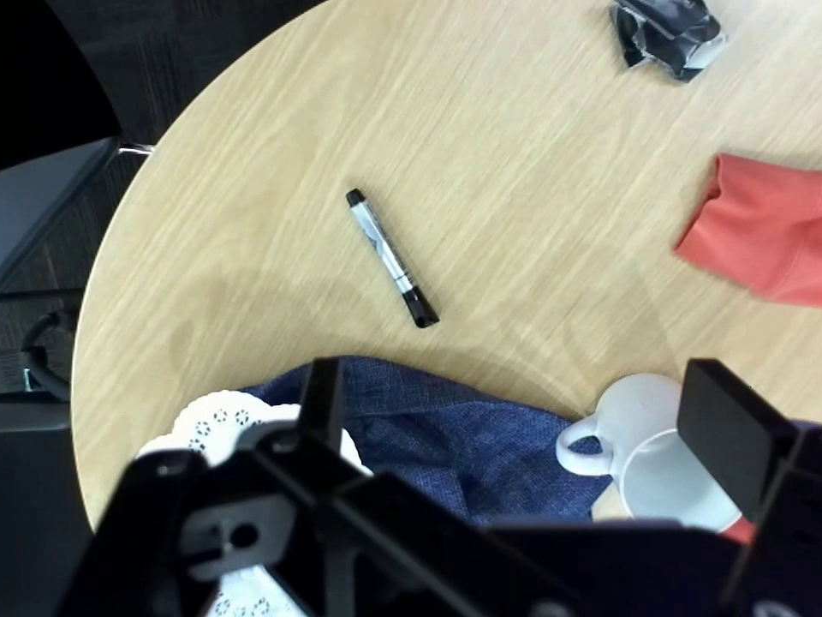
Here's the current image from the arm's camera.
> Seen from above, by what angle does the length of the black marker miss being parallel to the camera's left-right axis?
59°
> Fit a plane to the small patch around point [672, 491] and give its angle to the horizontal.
44°
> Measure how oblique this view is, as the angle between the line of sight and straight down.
15°
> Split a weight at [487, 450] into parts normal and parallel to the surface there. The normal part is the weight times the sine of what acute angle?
86°
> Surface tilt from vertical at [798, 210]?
84°
